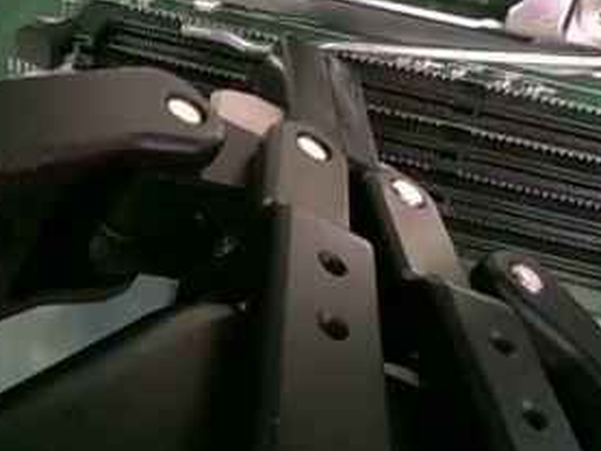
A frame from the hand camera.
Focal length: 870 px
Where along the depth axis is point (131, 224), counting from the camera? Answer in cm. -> 10.8 cm.
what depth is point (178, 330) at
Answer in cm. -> 8.5 cm.
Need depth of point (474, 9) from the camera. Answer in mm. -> 146 mm.
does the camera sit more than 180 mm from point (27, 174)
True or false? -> False.
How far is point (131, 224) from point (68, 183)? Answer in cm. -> 1.4 cm.
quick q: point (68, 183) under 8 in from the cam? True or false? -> True.
